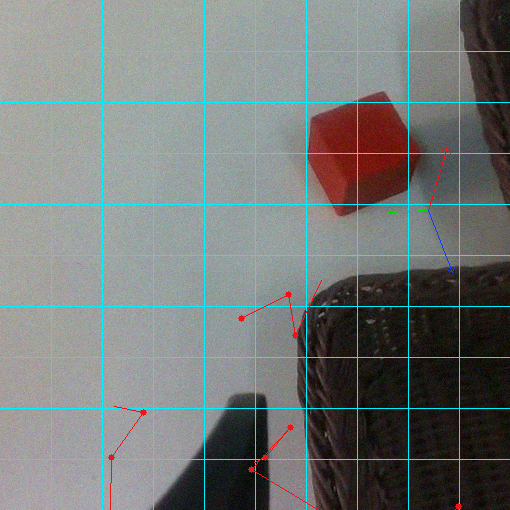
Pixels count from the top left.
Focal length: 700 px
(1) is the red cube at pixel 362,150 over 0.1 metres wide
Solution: no
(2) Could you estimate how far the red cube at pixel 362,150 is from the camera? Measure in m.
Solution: about 0.409 metres
